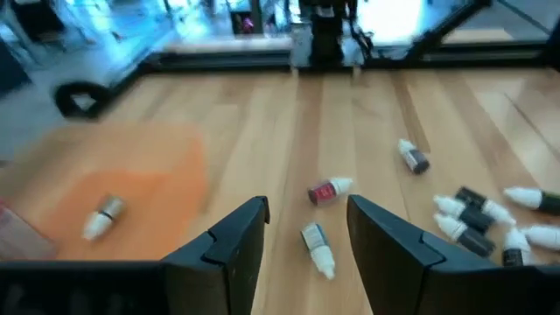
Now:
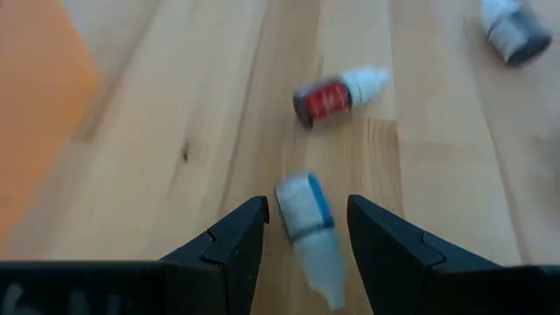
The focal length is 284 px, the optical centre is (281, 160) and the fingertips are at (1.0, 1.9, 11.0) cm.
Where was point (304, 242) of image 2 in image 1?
[315, 251]
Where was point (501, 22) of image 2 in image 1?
[407, 153]
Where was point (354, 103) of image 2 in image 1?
[337, 194]
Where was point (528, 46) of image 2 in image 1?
[418, 165]
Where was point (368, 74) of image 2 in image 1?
[344, 180]
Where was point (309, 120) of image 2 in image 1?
[315, 201]
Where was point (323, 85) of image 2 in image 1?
[322, 184]
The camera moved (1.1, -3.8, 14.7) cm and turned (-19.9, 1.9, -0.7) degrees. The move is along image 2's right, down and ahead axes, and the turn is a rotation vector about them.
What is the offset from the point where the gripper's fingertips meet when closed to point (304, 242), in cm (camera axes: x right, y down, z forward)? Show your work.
Match in image 1: (315, 251)
Lens distortion: small
Corrected for the turn = (315, 251) rotated by (19.9, -1.9, 0.7) degrees = (304, 150)
Parallax in y = 150 - 242 = -92 px
Pixels from centre = 150 - 160 = -10 px
Depth = (focal length · move down - pixels from centre · move ahead) / parallax = (284 · (-3.8) - (-10) · 14.7) / (-92) = (-1079.2 - (-147)) / (-92) = -932.2 / (-92) = 10.1 cm
Right of the camera = (x - centre x) · depth / focal length = (304 - 281) · 10.1 / 284 = 0.8 cm
Down from the camera = (y - centre y) · depth / focal length = (242 - 160) · 10.1 / 284 = 2.9 cm
From the fingertips = (right, down, depth) - fingertips = (0.8, 2.9, 10.1) - (1.0, 1.9, 11.0) = (-0.2, 1.0, -0.9) cm
Is that point where the fingertips would close? yes
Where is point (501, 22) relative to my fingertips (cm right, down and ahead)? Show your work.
Match in image 1: (407, 153)
Lens distortion: small
Corrected for the turn = (407, 153) rotated by (19.9, -1.9, 0.7) degrees = (405, 52)
Parallax in x = 405 - 501 = -96 px
Pixels from centre = 405 - 281 = 124 px
Depth = (focal length · move right - pixels from centre · move ahead) / parallax = (284 · 1.1 - 124 · 14.7) / (-96) = (312.4 - 1822.8) / (-96) = -1510.4 / (-96) = 15.7 cm
Right of the camera ≈ 12.3 cm
Down from the camera ≈ -7.7 cm
From the fingertips = (right, down, depth) - fingertips = (12.3, -7.7, 15.7) - (1.0, 1.9, 11.0) = (11.3, -9.6, 4.7) cm
Is that point where the fingertips would close? no
